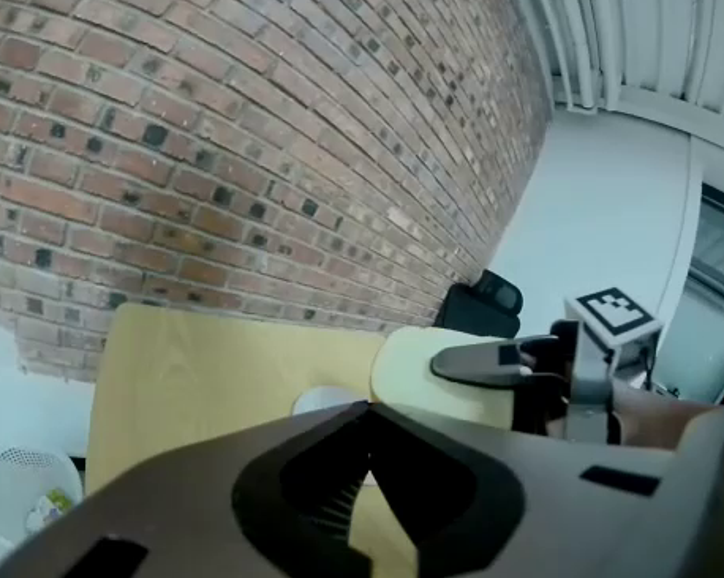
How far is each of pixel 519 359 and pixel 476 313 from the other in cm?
121.9

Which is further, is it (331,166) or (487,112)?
(487,112)

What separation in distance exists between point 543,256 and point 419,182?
1.094 meters

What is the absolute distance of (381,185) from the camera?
710 millimetres

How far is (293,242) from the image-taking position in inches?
24.54

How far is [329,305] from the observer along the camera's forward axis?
80.8 centimetres

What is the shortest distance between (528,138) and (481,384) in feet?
5.766

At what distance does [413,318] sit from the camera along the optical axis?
1.191 metres

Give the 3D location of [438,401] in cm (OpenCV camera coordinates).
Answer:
(6.3, 9.4, 18.3)

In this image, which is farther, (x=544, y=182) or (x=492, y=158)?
(x=544, y=182)

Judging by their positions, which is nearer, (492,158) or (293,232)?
(293,232)

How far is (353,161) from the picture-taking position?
61.5 cm

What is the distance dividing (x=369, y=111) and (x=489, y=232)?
3.582ft

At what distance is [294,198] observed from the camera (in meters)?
0.569

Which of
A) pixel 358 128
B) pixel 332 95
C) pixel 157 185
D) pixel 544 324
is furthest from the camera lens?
pixel 544 324

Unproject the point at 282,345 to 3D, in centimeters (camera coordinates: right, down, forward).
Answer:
(-14.5, 10.2, 41.8)

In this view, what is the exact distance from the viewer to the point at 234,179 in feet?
1.525

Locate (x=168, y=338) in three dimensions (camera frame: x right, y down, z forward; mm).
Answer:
(-268, 70, 278)

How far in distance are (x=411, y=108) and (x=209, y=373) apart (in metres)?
0.850

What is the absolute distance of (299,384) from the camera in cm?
33.6

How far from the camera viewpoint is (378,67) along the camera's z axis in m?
0.514

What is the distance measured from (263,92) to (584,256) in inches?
68.88

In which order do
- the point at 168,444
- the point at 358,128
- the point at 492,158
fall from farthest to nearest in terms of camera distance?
the point at 492,158 → the point at 358,128 → the point at 168,444
